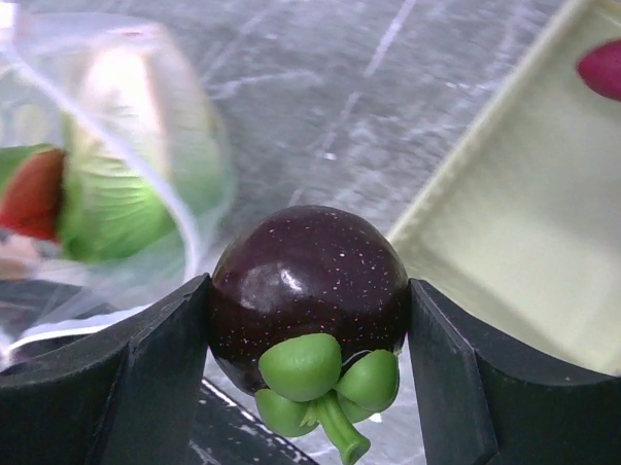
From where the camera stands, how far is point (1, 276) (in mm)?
257

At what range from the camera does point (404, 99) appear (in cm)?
39.0

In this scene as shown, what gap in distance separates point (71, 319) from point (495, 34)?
1.231 feet

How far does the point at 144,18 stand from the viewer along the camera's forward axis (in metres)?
0.459

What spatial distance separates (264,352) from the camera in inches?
4.57

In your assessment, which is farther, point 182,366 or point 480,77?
point 480,77

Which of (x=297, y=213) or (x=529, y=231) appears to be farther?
(x=529, y=231)

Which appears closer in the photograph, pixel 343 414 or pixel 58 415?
pixel 58 415

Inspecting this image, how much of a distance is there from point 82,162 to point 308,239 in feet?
0.647

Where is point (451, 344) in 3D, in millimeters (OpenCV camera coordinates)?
(29, 23, 92)

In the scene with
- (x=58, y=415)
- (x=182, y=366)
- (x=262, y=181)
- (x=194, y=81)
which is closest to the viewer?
(x=58, y=415)

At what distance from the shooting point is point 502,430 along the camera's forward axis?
0.216ft

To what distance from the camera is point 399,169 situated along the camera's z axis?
0.394 metres

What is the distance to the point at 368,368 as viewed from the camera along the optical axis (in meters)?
0.115

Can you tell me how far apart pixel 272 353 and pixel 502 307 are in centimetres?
31.4

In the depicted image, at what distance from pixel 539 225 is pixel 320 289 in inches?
12.25

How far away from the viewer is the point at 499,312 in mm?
373

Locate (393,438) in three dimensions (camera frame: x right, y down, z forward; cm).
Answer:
(7.7, 18.9, 40.6)

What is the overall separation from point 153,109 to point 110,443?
0.186m

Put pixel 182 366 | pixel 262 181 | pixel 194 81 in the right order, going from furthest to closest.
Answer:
pixel 262 181 > pixel 194 81 > pixel 182 366

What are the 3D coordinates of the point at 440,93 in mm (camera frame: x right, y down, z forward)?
(113, -121, 382)

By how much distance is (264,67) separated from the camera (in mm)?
425

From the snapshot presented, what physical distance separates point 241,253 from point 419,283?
5.2 centimetres
